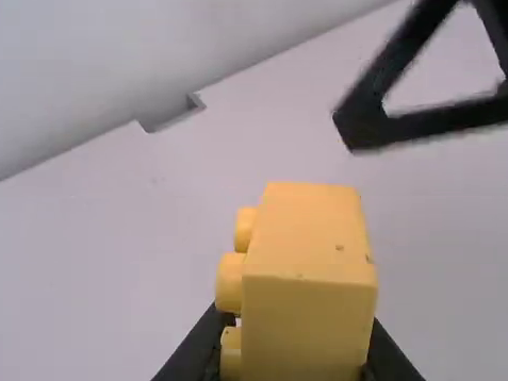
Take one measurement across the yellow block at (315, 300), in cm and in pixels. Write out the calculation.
Real span: about 2.4 cm
Edges: (216, 300), (375, 300)
Apparent span = 375 - 216 = 159 px
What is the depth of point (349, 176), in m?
0.365
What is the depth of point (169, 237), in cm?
32.9
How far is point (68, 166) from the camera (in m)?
0.385
